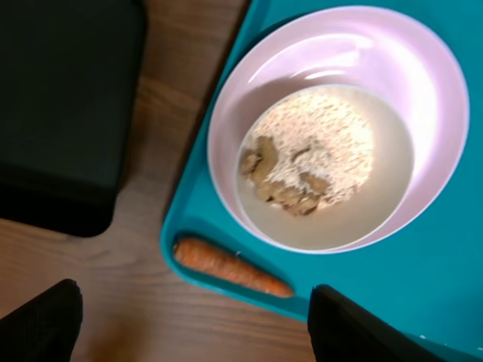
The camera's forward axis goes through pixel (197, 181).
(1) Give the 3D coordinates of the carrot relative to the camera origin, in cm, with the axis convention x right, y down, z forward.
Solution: (0.2, 6.2, 27.6)
